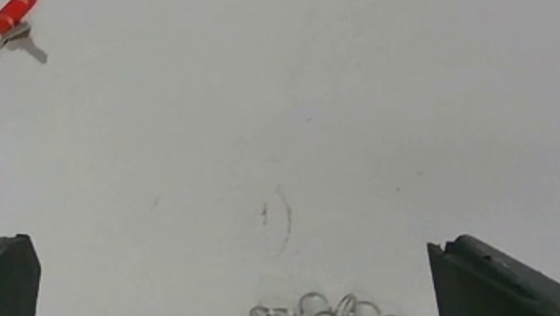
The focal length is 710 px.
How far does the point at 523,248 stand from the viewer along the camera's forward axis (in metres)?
0.414

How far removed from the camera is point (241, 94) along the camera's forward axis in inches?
19.56

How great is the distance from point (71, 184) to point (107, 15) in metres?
0.141

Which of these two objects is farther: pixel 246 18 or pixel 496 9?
pixel 246 18

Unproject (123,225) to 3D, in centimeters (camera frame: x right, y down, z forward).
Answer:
(-10.8, 4.6, 48.1)

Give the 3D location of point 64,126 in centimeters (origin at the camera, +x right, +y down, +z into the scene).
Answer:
(-16.3, -2.3, 52.4)

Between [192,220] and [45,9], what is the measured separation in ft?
0.773

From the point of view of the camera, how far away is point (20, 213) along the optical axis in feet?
1.656

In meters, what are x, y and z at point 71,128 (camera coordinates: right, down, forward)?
(-0.157, -0.022, 0.521)

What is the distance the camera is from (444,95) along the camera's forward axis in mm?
460

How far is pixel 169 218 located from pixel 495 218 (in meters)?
0.208

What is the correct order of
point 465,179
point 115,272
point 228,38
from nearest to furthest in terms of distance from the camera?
point 465,179 < point 115,272 < point 228,38

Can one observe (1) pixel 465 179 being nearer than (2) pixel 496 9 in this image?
Yes

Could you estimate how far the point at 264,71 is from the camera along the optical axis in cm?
49.9

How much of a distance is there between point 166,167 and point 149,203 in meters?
0.028

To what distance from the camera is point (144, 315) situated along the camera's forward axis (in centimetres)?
45.3

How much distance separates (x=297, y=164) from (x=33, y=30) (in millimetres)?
258

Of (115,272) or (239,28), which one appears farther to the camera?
(239,28)

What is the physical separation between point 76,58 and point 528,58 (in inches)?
12.92

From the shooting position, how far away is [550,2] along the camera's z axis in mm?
466

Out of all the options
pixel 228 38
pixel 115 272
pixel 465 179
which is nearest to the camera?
pixel 465 179

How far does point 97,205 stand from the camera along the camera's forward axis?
19.36 inches

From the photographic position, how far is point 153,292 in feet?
1.504
